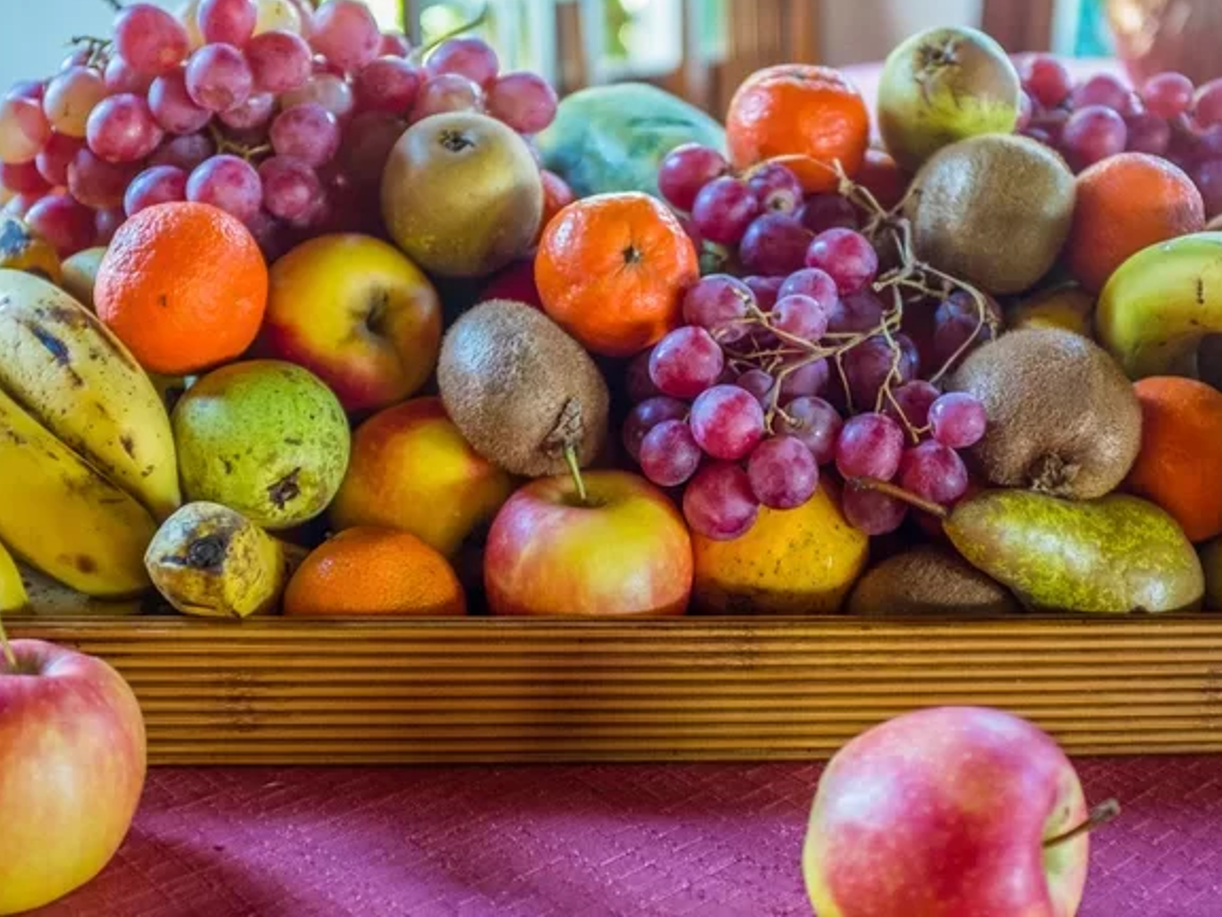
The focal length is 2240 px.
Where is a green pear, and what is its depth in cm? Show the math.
Pixel: (1078, 552)
Edges: (945, 525), (1201, 576)
Size in the image = √((1201 - 945)² + (576 - 525)²) = 261 px
Actual size ≈ 8.7 cm
Depth = focal length · actual size / size in the image = 2240 · 8.7 / 261 = 74.7 cm
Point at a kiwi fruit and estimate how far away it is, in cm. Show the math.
Pixel: (1051, 414)
Edges: (974, 351), (1125, 474)
Size in the image = √((1125 - 974)² + (474 - 351)²) = 195 px
Actual size ≈ 6.6 cm
Depth = focal length · actual size / size in the image = 2240 · 6.6 / 195 = 75.8 cm
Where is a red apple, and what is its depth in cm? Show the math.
Pixel: (588, 550)
Edges: (484, 552), (692, 548)
Size in the image = √((692 - 484)² + (552 - 548)²) = 208 px
Actual size ≈ 6.9 cm
Depth = focal length · actual size / size in the image = 2240 · 6.9 / 208 = 74.3 cm
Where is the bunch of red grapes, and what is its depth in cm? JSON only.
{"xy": [236, 117], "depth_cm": 82.1}
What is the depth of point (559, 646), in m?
0.719
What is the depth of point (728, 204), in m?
0.828
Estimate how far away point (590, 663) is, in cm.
72.2
